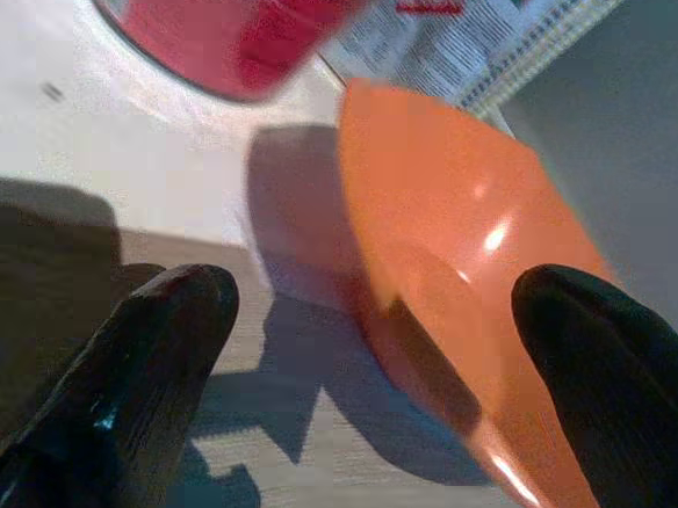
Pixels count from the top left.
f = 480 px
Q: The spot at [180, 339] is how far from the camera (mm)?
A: 76 mm
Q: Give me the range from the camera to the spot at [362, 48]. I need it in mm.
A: 284 mm
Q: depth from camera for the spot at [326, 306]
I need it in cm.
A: 18.0 cm
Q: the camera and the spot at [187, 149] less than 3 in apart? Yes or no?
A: no
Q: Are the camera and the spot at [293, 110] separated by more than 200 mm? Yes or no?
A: yes
